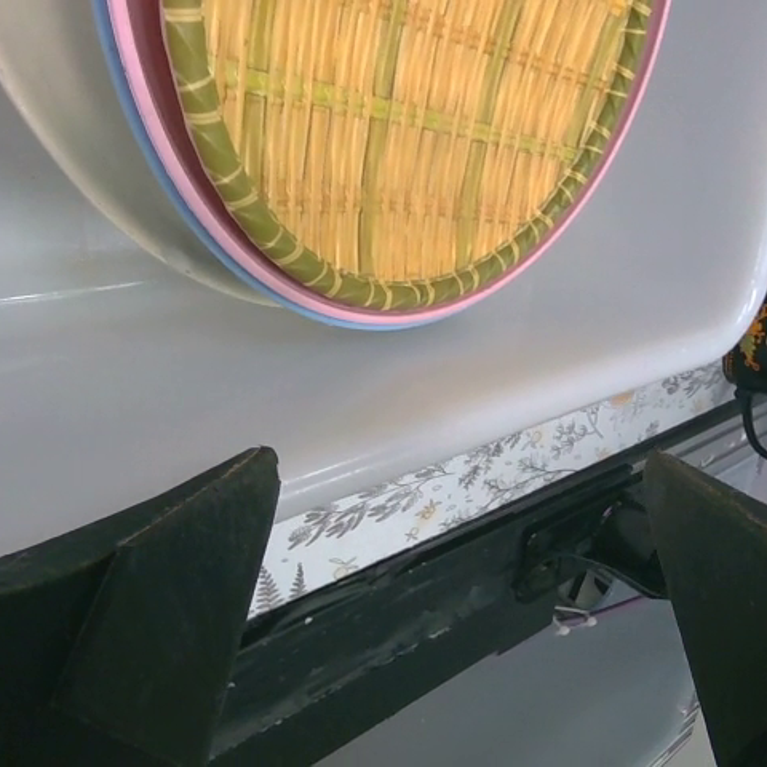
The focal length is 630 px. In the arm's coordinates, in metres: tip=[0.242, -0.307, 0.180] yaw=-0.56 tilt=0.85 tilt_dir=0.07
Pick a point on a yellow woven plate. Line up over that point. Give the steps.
Yellow woven plate: pixel (398, 147)
Where the gripper would land: (245, 340)
Offset right in the picture ≈ 0.042 m
Offset up in the picture ≈ 0.067 m
Picture right, in the arm's axes = (cos(yaw), sin(yaw)) = (cos(-0.56), sin(-0.56)) = (0.847, -0.531)
Picture up, in the arm's axes = (-sin(yaw), cos(yaw)) = (0.531, 0.847)
Move = offset right × picture right + offset up × picture up = 0.042 × (0.847, -0.531) + 0.067 × (0.531, 0.847) = (0.071, 0.034) m
New position = tip + move = (0.242, -0.307) + (0.071, 0.034) = (0.313, -0.273) m
Distance to move = √(0.071² + 0.034²) = 0.079 m
Lined up before moving (within 0.02 m)? 0.079 ≥ 0.02, so no
